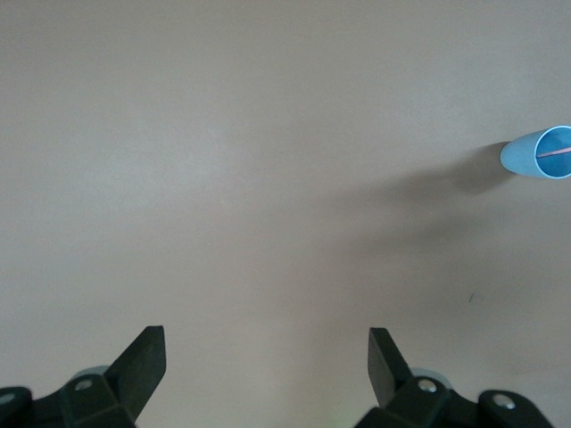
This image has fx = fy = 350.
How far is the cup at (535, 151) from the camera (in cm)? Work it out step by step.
Physical span ≈ 6.8 cm
Opposite edges: (535, 132), (535, 176)
Span in pixels = 176 − 132 = 44 px
Distance from the camera = focal length × physical span / span in pixels = 350 × 6.8 / 44 = 54.1 cm
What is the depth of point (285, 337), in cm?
65.2
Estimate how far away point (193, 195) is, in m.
0.618
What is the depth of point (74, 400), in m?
0.098
